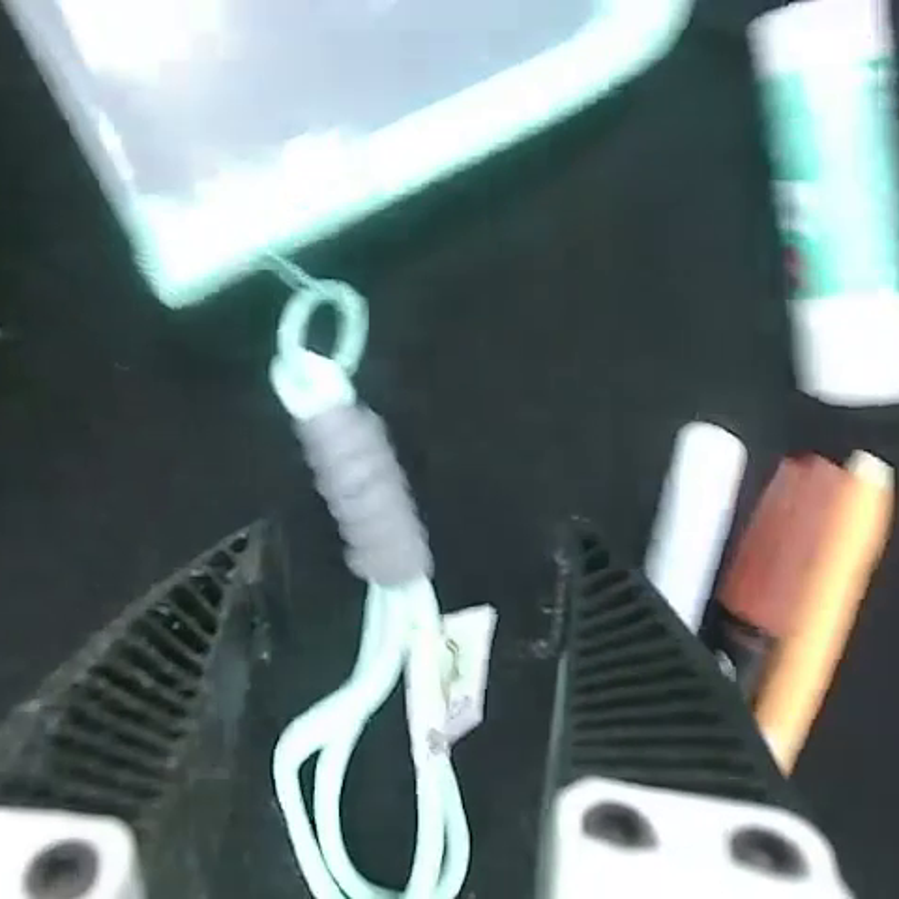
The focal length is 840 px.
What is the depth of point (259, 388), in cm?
16.9
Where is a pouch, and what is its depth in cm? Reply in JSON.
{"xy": [330, 96], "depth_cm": 16.1}
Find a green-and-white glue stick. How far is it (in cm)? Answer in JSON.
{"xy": [841, 208], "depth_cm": 16.8}
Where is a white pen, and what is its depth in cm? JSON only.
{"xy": [692, 499], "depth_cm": 18.1}
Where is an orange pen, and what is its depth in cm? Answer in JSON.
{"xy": [834, 594], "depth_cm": 18.5}
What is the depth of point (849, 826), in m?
0.20
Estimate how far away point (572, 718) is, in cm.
9.0
